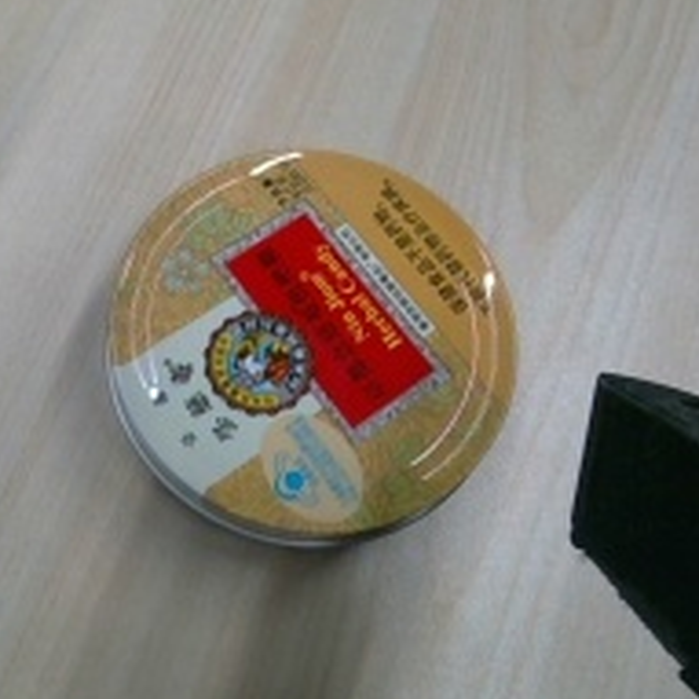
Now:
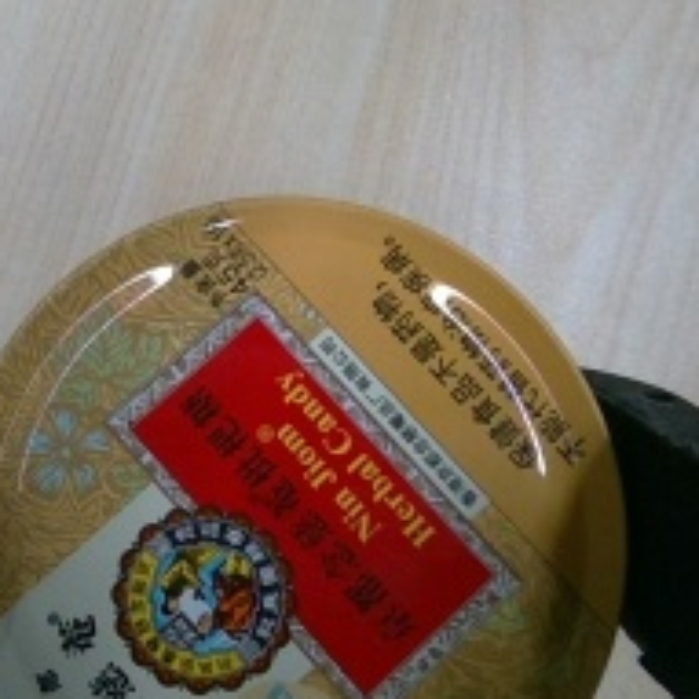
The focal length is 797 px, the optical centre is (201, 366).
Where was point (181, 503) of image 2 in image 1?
[250, 308]
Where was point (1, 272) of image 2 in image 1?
[114, 199]
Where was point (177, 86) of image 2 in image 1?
[260, 82]
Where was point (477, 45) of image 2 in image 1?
[490, 76]
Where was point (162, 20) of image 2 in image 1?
[252, 37]
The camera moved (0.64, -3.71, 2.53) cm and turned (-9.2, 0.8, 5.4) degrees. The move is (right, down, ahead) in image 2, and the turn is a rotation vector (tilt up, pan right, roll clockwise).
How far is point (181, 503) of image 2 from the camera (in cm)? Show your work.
In image 1: (250, 308)
Lens distortion: small
Without the rotation = (250, 308) rotated by (9.2, -0.8, -5.4) degrees = (228, 173)
Parallax in y = 173 - 503 = -330 px
Pixels from centre = 173 - 366 = -193 px
Depth = (focal length * move down - pixels from centre * move ahead) / parallax = (797 * (-3.71) - (-193) * 2.53) / (-330) = (-2956.87 - (-488.29)) / (-330) = -2468.58 / (-330) = 7.5 cm
